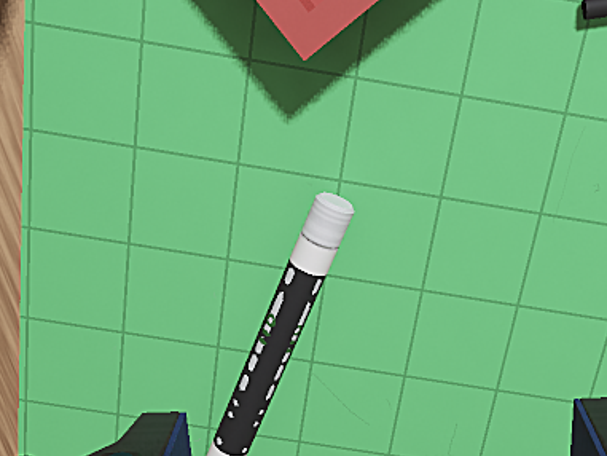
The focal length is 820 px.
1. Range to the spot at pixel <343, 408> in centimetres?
23.6 centimeters
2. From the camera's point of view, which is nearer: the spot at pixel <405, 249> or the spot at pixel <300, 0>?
the spot at pixel <300, 0>
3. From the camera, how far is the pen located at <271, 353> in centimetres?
22.1 centimeters
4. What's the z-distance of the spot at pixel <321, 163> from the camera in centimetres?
21.4 centimeters
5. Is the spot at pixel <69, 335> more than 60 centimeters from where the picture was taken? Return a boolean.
false
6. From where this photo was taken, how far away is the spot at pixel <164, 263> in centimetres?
22.7 centimeters
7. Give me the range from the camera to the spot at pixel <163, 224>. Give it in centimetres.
22.4 centimeters
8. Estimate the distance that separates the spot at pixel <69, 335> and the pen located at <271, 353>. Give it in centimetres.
5.9 centimeters
